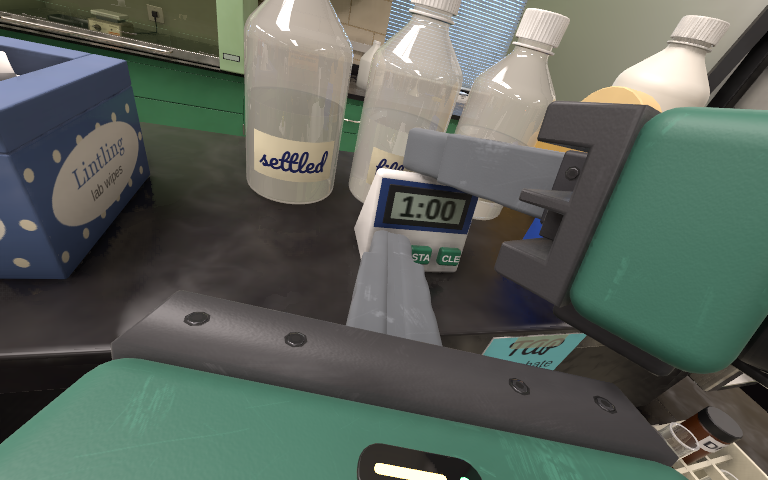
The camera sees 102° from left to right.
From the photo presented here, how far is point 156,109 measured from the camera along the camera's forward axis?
172.9 centimetres

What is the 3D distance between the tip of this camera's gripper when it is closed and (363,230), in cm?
2.4

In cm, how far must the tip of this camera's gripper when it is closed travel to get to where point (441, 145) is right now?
6.7

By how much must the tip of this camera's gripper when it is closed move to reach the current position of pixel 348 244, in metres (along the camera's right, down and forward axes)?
(-0.027, -0.003, 0.030)

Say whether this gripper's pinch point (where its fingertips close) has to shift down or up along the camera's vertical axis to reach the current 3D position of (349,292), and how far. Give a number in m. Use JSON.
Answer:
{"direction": "down", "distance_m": 0.024}

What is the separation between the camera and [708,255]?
53mm

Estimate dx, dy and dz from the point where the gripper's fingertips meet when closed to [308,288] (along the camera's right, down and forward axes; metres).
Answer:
(-0.045, 0.021, -0.012)

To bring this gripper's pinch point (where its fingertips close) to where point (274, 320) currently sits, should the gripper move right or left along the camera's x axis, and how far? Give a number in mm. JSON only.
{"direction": "left", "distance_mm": 27}

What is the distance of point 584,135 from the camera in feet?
0.224

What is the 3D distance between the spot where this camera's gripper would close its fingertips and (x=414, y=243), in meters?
0.021

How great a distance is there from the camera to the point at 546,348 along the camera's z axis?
0.207 m

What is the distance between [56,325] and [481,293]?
213mm

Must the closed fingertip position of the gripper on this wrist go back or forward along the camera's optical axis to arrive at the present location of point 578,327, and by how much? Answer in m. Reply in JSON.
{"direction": "back", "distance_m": 0.077}

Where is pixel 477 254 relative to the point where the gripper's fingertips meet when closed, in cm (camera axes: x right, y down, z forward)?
(7.1, 0.5, 5.8)

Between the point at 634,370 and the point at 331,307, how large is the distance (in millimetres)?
381

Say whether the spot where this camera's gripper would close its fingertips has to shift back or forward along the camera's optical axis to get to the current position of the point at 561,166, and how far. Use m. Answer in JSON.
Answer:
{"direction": "back", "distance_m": 0.076}

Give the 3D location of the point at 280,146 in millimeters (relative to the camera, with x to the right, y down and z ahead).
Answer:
(-69, -63, 208)

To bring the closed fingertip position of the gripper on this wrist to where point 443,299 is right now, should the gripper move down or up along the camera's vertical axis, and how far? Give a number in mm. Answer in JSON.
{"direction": "down", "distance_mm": 30}

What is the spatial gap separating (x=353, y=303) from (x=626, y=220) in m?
0.076

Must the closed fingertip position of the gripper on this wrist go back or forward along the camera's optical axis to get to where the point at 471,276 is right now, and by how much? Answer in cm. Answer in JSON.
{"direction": "forward", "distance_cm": 3.3}
